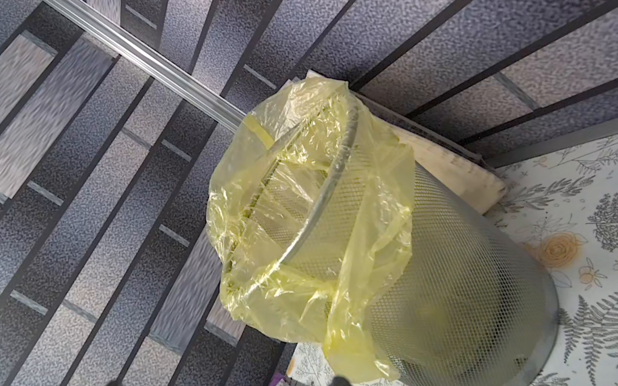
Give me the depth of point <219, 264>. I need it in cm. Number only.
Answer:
78.3
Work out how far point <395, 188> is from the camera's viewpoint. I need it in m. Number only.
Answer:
0.324
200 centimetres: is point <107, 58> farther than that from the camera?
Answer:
No
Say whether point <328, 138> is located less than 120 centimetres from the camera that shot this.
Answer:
Yes
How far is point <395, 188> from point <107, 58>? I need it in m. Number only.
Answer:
0.690
